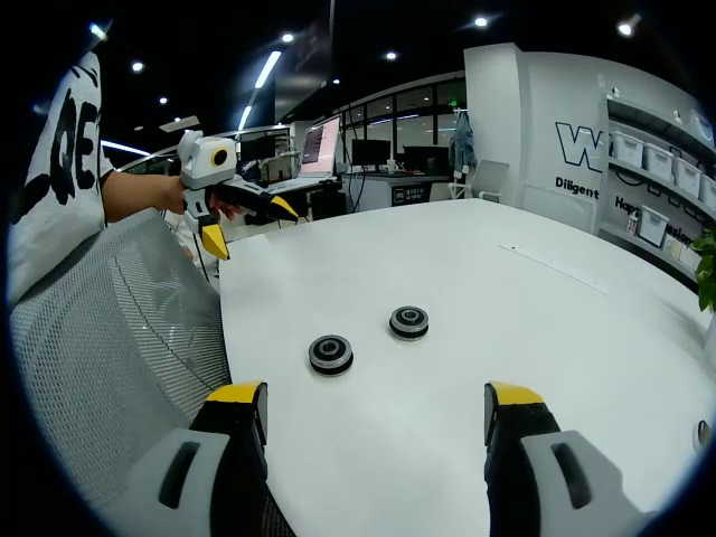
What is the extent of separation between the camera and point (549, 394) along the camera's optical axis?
160mm

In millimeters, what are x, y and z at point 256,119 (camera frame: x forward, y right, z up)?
(3552, -2199, 3075)

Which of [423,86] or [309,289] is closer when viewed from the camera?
[309,289]

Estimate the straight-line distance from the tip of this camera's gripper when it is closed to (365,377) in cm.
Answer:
9.2

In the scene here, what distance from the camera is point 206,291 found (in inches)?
12.73

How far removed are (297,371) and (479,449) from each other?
0.595ft

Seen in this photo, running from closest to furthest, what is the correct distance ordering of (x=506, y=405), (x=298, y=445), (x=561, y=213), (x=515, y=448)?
(x=515, y=448) → (x=506, y=405) → (x=298, y=445) → (x=561, y=213)

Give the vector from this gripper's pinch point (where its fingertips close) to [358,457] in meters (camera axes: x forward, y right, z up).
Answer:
(0.013, -0.011, -0.073)

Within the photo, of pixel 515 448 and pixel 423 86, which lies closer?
pixel 515 448

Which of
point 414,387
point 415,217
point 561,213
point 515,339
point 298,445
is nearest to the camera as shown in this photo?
point 298,445

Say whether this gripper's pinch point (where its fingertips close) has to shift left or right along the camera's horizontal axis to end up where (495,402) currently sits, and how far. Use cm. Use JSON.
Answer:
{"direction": "right", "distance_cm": 7.2}

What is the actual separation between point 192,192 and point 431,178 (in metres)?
2.177

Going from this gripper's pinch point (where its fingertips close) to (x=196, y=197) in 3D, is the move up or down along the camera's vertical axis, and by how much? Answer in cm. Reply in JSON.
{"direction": "up", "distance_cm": 16.4}

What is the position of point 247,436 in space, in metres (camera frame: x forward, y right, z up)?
(0.088, -0.061, -0.081)

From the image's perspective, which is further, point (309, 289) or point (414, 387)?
point (309, 289)

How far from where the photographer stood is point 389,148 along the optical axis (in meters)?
2.446

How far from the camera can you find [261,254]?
1.609 feet

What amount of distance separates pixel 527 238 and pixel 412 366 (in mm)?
564

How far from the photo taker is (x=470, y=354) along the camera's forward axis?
0.227 m

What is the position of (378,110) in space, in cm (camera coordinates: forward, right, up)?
(348.2, 17.9, 293.2)

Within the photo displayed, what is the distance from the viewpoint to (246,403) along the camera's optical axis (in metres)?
0.110

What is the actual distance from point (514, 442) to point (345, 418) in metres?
0.135

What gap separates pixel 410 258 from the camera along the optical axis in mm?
445

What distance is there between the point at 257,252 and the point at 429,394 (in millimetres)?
466

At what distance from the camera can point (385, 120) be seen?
11.408ft

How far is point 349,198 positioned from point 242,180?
7.561 ft

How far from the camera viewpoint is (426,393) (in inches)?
7.46
